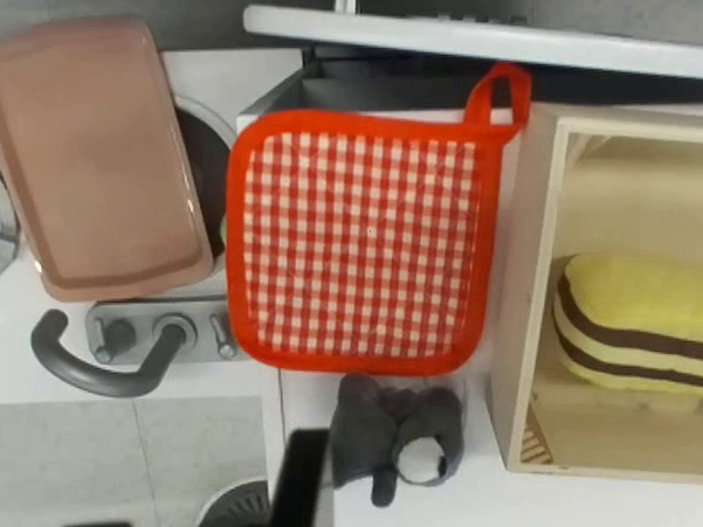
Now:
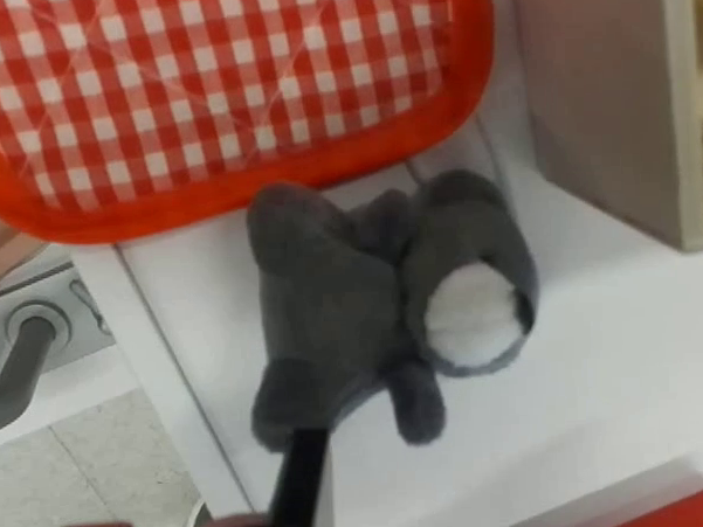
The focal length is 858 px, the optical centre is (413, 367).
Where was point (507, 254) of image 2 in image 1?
[448, 437]
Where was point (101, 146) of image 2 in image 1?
[291, 328]
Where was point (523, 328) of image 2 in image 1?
[439, 474]
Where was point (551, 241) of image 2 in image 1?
[475, 438]
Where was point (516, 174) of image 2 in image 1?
[473, 401]
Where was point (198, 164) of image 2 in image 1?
[329, 348]
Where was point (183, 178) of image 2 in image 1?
[320, 351]
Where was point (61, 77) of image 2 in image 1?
[287, 296]
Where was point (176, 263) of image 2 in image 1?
[301, 383]
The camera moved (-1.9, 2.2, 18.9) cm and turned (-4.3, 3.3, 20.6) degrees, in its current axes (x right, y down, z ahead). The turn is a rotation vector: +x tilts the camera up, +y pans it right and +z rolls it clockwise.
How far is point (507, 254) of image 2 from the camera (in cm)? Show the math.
Match in image 1: (448, 437)
Lens distortion: small
Corrected for the turn = (448, 437) rotated by (4.3, -3.3, -20.6) degrees = (410, 366)
Shift in y = 366 - 254 = 112 px
Pixels from centre = 366 - 367 = -1 px
Depth = (focal length · move down - pixels from centre · move ahead) / shift = (858 · 2.2 - (-1) · 18.9) / 112 = (1887.6 - (-18.9)) / 112 = 1906.5 / 112 = 17.0 cm
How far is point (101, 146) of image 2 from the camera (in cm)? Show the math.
Match in image 1: (291, 328)
Lens distortion: small
Corrected for the turn = (291, 328) rotated by (4.3, -3.3, -20.6) degrees = (223, 319)
Shift in y = 319 - 146 = 173 px
Pixels from centre = 319 - 367 = -48 px
Depth = (focal length · move down - pixels from centre · move ahead) / shift = (858 · 2.2 - (-48) · 18.9) / 173 = (1887.6 - (-907.2)) / 173 = 2794.8 / 173 = 16.2 cm
